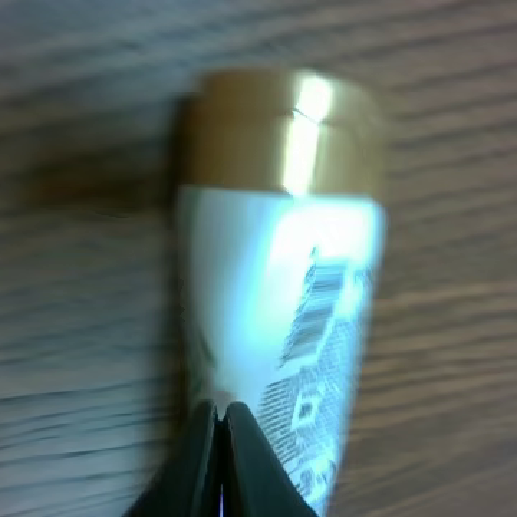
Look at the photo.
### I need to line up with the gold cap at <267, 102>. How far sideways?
1.3 cm right

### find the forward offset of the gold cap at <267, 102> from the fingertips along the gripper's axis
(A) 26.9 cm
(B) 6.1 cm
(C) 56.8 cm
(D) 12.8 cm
B

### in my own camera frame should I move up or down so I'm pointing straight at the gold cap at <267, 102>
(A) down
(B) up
B

